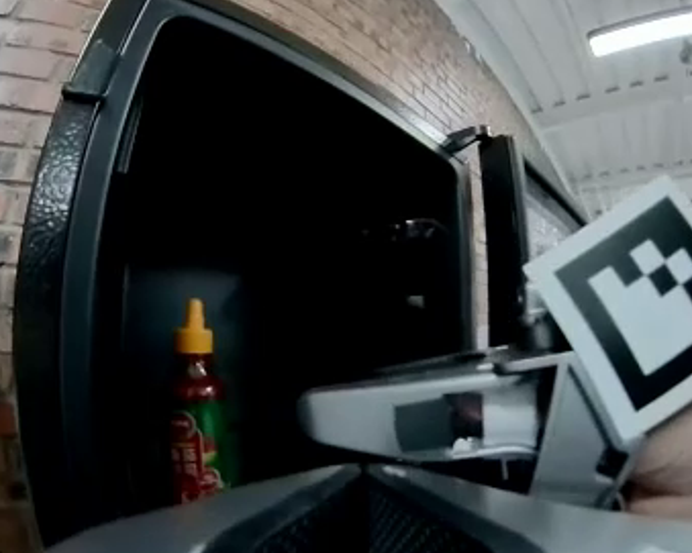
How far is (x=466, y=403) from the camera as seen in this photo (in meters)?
0.104

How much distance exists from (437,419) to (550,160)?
10.670ft

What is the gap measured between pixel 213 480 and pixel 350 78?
1.139 ft

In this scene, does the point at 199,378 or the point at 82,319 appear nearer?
the point at 82,319

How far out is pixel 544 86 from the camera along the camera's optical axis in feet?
7.188

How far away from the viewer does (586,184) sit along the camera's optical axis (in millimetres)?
3262

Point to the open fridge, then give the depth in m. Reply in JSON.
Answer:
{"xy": [80, 229], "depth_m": 0.113}

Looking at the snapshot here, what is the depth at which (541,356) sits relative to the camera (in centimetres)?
9.0

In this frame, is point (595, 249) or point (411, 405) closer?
point (595, 249)

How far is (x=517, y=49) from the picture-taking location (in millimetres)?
1898

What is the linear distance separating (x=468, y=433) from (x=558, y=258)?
0.072 metres

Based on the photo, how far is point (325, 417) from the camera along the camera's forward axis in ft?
0.411

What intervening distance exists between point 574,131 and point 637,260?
363.7 centimetres

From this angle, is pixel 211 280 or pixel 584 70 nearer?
pixel 211 280

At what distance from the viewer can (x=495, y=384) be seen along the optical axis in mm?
100

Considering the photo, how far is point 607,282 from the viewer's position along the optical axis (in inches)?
3.17

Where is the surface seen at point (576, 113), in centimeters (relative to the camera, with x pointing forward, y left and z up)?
(225.0, -201.1, 150.4)

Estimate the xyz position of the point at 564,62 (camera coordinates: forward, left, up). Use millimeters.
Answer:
(1891, -1657, 1713)
